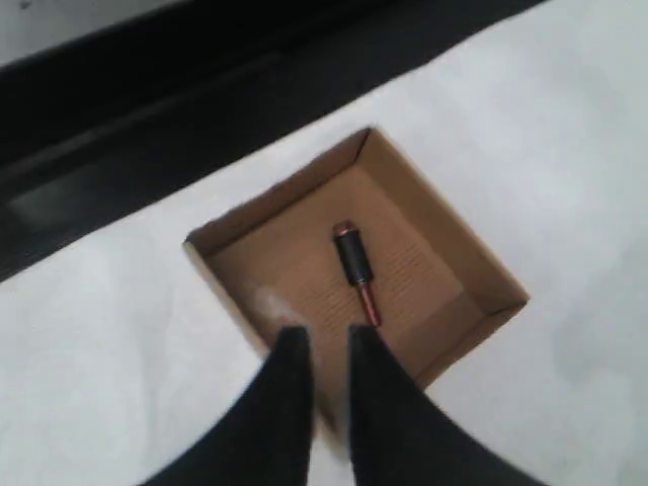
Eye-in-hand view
Question: What's the distance from my viewpoint to the cardboard box at (x=446, y=239)? No need to be exact. Use a full sentence.
Answer: The distance from the camera to the cardboard box at (x=446, y=239) is 37 cm.

Question: Which is closer to where the photo was taken from, pixel (x=429, y=204) or pixel (x=491, y=29)? Use a full sentence.
Answer: In this photo, of pixel (x=429, y=204) and pixel (x=491, y=29), the one closer to the camera is pixel (x=429, y=204).

Question: Given 100 cm, is pixel (x=619, y=195) nearer the camera than that? (Y/N)
Answer: Y.

